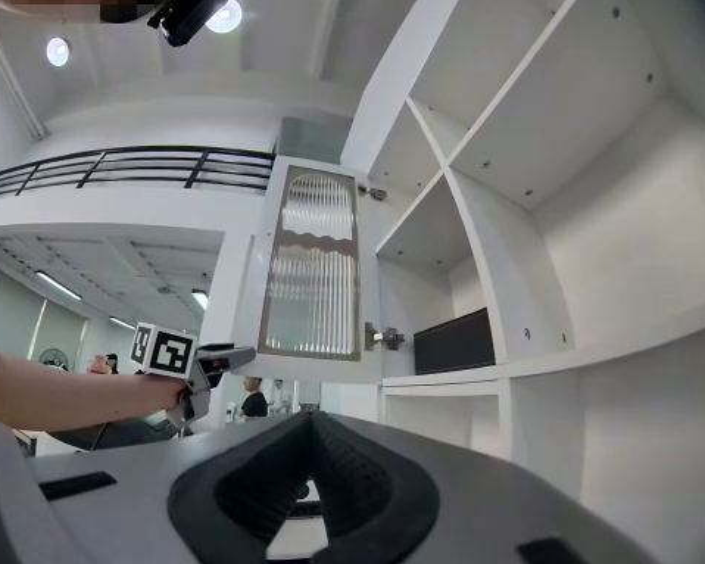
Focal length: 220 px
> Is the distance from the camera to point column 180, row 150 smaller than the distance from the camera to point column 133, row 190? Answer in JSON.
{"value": false}
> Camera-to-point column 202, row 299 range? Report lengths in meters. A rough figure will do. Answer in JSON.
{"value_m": 2.5}
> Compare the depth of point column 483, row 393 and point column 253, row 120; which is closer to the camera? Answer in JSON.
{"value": "point column 483, row 393"}
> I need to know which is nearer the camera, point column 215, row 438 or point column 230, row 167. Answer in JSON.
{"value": "point column 215, row 438"}
